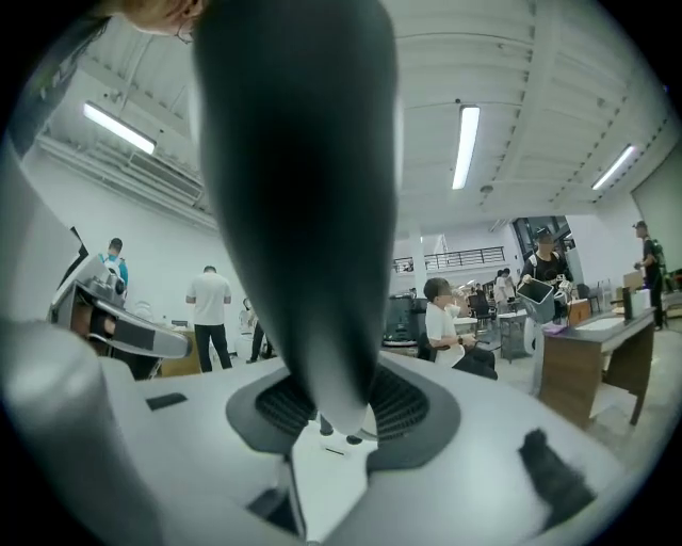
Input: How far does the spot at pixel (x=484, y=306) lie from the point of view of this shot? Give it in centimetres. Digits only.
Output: 324
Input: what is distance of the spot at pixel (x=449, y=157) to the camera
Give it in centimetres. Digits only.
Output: 171
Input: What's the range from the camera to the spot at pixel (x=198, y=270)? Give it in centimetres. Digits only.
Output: 259
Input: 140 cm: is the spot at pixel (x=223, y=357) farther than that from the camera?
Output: Yes
